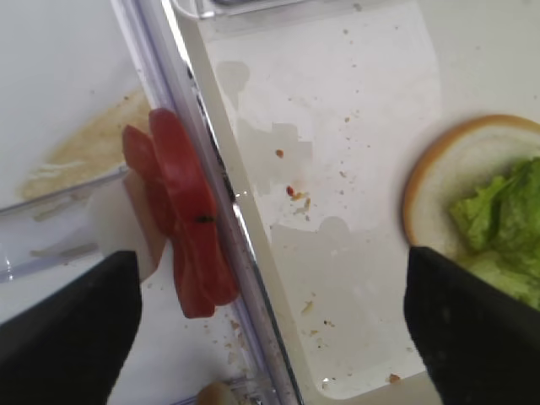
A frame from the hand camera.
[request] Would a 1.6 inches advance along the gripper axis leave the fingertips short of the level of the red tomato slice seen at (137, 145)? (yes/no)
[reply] Yes
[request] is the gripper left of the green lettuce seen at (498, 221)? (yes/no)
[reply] Yes
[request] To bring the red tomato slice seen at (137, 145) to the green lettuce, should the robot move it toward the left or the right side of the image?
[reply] right
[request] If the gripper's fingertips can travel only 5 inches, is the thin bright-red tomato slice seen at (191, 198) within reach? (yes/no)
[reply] Yes
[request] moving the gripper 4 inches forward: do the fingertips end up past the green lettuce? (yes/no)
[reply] Yes
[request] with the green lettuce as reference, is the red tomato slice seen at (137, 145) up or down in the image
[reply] up
